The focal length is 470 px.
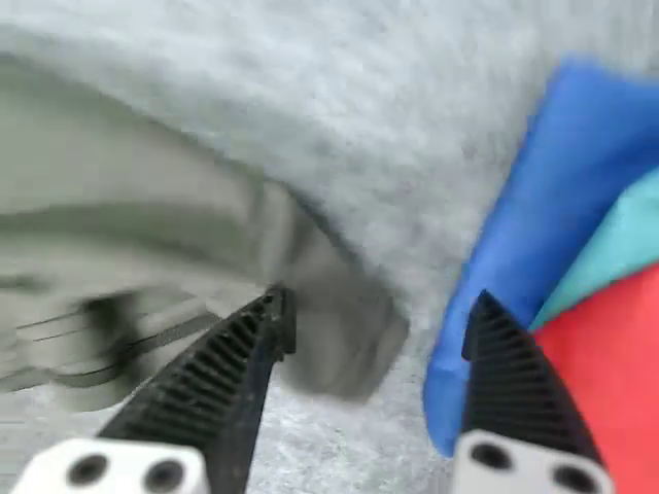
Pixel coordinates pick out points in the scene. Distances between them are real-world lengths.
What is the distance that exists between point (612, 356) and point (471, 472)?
0.078 meters

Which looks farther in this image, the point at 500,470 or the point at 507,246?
the point at 507,246

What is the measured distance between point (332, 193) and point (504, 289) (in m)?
0.069

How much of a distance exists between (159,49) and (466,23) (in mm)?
95

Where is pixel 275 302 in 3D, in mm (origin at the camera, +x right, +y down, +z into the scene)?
(-13, 17, 126)

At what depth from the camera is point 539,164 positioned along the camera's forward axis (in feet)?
0.483

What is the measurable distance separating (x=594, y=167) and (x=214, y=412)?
130 mm

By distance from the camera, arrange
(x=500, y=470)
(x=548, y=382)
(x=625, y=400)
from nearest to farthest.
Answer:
(x=500, y=470) → (x=548, y=382) → (x=625, y=400)

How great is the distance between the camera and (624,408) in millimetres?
127

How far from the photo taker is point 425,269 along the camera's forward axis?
0.583 feet

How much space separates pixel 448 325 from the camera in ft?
0.586

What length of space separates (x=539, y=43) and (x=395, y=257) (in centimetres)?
8.4

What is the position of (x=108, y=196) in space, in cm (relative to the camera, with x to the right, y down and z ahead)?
(-7.4, -1.5, 16.2)

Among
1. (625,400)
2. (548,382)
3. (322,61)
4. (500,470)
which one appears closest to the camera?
(500,470)

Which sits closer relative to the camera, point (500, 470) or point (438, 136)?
point (500, 470)

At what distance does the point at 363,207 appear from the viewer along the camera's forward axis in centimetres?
16.8

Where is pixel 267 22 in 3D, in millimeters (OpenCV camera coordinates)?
(-17, -66, 143)

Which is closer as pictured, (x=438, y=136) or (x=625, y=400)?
(x=625, y=400)

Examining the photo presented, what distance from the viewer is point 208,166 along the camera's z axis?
0.160 meters

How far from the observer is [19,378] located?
213 mm

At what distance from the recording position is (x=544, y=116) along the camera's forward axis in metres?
0.143

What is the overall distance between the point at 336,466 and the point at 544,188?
16.5cm

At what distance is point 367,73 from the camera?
14.8 cm
